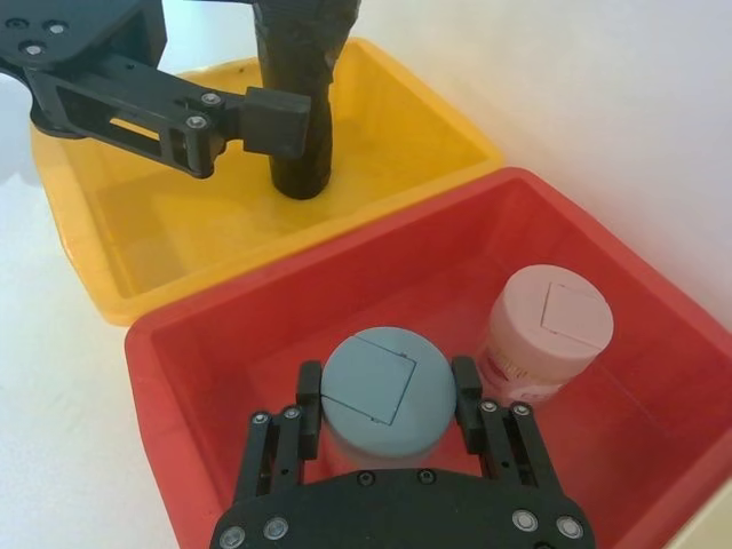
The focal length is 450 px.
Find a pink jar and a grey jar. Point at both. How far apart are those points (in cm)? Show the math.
Pink jar: at (548, 332), depth ≈ 19.3 cm
Grey jar: at (387, 392), depth ≈ 16.4 cm
Difference in the image plane ≈ 7.3 cm
Depth difference = 19.3 - 16.4 = 2.9 cm
Distance = √(difference in the image plane² + depth difference²) = √(7.3² + 2.9²) = 7.9 cm
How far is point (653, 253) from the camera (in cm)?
27.8
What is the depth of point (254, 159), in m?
0.363
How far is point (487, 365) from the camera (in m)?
0.224
